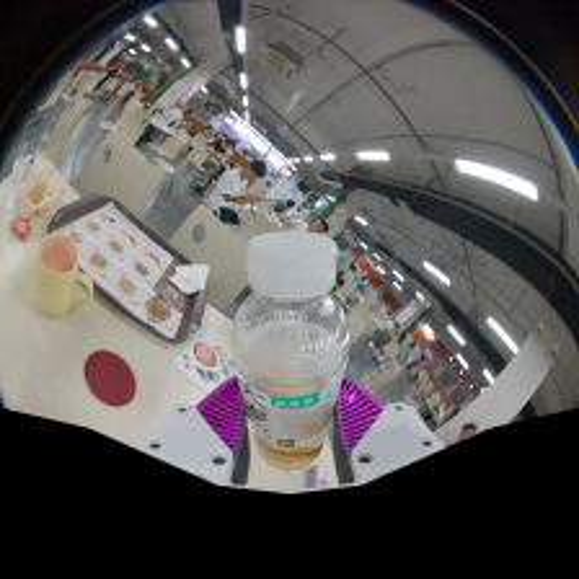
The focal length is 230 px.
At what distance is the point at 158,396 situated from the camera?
0.279m

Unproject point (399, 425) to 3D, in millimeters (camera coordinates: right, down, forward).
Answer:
(49, 61, 78)

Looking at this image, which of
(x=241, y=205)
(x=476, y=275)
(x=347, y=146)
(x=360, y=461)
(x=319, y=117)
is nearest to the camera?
(x=360, y=461)

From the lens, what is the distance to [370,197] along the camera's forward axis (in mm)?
6697

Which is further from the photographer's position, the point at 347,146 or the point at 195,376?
the point at 347,146

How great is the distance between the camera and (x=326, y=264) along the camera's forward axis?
0.281 ft

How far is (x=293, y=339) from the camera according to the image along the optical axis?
0.295 feet

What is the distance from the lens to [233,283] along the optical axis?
0.876 m

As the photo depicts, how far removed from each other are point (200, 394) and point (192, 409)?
0.314 meters

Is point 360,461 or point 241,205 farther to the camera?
point 241,205

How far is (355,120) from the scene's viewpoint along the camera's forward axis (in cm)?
378.8

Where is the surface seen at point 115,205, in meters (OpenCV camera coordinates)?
(-0.496, -0.236, 0.458)

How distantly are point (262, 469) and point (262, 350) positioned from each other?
1.226ft

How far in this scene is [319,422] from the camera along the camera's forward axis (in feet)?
0.362

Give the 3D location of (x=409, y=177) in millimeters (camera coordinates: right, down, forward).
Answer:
(2736, -2550, 4160)

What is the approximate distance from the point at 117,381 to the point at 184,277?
13.11 inches

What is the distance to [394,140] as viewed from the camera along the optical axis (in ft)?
11.321

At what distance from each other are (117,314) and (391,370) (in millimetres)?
2181

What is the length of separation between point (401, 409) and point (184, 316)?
18.23 inches

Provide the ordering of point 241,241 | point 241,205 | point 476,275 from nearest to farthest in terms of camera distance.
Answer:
point 241,241, point 241,205, point 476,275

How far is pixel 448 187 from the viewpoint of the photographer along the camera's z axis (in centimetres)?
318.2

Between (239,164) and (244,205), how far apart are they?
3630mm

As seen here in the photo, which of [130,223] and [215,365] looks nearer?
[215,365]
